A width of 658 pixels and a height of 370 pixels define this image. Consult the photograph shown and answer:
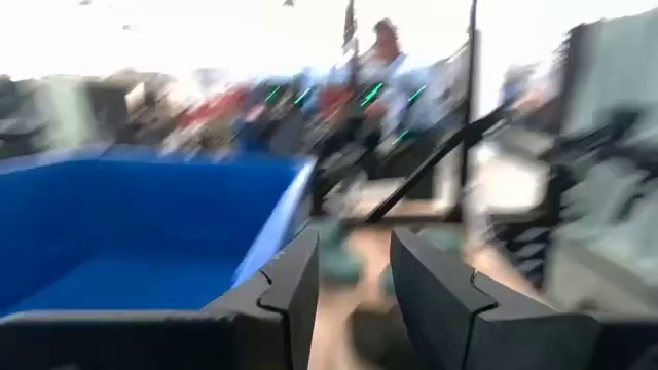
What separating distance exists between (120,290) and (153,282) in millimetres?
49

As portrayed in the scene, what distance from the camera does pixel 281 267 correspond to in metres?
0.07

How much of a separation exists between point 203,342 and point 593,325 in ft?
0.14

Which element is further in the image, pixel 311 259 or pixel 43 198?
pixel 43 198

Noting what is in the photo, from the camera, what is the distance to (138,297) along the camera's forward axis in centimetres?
52.2

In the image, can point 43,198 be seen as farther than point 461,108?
No

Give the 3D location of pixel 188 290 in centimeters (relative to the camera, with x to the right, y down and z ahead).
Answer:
(-23.7, 17.0, 54.9)

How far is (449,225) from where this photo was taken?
857 millimetres

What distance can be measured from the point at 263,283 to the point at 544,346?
0.158 ft

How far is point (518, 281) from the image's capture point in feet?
1.99

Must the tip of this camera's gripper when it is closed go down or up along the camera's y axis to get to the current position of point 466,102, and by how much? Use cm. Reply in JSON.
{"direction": "up", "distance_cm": 22.4}

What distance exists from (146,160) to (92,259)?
0.21 meters

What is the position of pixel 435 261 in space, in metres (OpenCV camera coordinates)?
(0.025, 0.018, 0.081)

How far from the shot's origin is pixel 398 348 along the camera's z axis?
403 mm

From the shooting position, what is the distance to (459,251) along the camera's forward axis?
2.403 feet

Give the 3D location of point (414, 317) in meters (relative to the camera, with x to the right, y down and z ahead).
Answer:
(0.022, 0.033, 0.086)

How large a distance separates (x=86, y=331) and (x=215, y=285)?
23.03 inches

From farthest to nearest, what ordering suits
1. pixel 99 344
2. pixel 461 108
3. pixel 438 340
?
pixel 461 108 > pixel 438 340 > pixel 99 344

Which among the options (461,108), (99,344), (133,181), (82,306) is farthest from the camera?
(461,108)

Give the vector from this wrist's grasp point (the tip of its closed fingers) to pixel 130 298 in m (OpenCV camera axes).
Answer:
(-0.326, 0.155, 0.408)

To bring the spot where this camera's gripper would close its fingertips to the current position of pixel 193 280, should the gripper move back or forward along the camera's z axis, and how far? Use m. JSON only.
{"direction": "forward", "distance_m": 0.474}

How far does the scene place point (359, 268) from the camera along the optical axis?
62.8 centimetres

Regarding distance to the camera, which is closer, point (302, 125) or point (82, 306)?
point (82, 306)

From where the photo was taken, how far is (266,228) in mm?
323

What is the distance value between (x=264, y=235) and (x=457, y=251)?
21.78 inches

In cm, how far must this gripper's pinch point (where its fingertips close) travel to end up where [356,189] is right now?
72.1

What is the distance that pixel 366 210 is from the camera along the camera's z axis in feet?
2.79
